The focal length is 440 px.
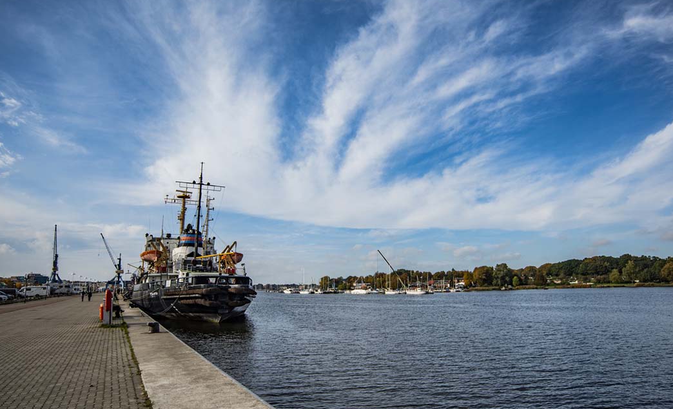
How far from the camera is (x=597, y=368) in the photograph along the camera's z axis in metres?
20.5

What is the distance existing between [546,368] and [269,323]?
103ft

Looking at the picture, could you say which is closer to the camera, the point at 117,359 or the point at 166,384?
the point at 166,384

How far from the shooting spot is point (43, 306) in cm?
5370

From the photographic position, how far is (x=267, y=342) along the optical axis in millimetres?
29663

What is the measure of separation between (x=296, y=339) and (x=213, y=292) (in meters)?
9.18

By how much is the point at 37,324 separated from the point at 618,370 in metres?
33.7

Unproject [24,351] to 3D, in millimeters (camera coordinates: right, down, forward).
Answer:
(-12086, 5735, 17209)

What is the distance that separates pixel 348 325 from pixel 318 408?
2956 cm

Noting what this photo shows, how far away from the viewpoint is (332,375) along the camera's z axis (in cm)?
1890

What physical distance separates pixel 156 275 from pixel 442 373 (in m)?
37.5

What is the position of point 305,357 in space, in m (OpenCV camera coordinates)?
(-1.65, 8.34, 23.63)

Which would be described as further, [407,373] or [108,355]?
[407,373]

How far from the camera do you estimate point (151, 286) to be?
154 ft

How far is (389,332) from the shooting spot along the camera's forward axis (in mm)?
35753

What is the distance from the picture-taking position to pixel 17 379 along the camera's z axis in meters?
12.1

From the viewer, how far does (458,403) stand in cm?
1482

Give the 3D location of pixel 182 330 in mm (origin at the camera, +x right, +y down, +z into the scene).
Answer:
(-12343, 10126, 35223)

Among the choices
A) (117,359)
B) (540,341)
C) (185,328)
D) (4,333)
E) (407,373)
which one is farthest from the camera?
(185,328)

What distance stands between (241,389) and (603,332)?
109ft

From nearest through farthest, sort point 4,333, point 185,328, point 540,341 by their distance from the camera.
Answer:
point 4,333
point 540,341
point 185,328

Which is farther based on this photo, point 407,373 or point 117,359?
point 407,373

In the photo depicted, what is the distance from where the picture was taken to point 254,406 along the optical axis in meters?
8.94
